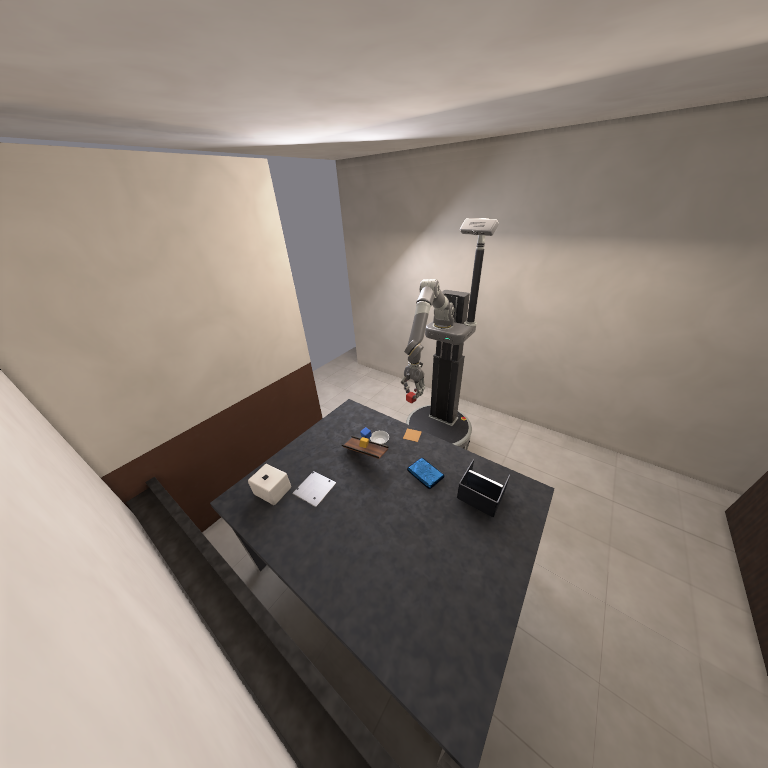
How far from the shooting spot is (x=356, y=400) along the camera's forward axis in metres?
3.41

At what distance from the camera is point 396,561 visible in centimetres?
122.3

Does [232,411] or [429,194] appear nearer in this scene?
[232,411]

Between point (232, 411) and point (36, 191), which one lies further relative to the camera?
point (232, 411)

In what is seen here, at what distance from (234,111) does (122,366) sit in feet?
4.24

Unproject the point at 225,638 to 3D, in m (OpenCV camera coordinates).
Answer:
(-0.620, 0.996, 1.111)

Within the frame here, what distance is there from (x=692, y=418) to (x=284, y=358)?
3.14 meters

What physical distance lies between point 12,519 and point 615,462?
3.33 meters

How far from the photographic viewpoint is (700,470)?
2.26 metres

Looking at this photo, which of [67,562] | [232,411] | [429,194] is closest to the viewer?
[67,562]

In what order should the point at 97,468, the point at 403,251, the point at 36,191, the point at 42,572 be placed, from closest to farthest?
1. the point at 42,572
2. the point at 36,191
3. the point at 97,468
4. the point at 403,251

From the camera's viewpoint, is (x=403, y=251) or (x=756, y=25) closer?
(x=756, y=25)

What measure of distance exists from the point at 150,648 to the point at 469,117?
2.25 m

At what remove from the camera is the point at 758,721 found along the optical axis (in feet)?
4.17

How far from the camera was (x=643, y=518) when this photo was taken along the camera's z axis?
205.9cm

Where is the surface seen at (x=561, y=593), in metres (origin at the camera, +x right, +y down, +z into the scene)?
(1.065, 1.257, 1.703)

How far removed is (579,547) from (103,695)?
241.0cm

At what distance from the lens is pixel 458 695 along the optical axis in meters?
0.89

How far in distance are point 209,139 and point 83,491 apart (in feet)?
6.28

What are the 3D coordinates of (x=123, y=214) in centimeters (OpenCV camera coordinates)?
(-118.6, -77.2, 129.3)

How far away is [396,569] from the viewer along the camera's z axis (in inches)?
47.12

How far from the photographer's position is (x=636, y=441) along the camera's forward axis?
7.990 feet

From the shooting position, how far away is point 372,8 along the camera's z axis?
0.57 m
